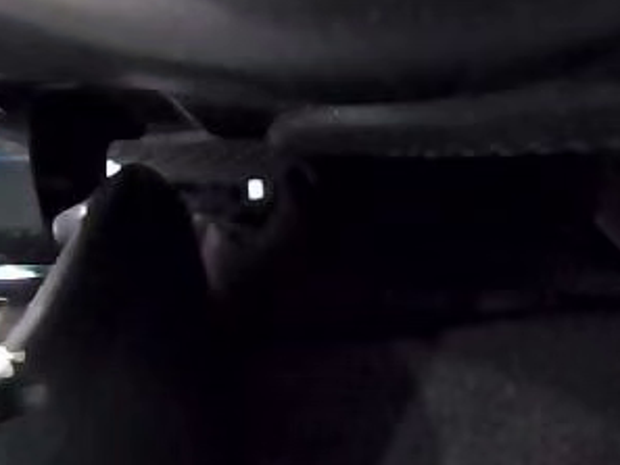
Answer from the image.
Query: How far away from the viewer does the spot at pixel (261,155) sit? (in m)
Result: 0.098 meters
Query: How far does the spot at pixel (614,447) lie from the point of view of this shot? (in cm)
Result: 10.1 centimeters
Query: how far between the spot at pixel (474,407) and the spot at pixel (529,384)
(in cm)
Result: 1.0 centimeters
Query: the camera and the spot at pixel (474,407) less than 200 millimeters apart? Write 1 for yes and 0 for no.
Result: 1
